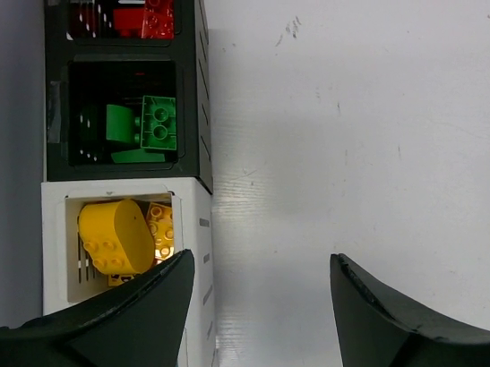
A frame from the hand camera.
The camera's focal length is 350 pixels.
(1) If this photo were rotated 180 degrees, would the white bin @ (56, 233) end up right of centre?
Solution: yes
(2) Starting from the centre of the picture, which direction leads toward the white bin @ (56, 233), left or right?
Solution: left
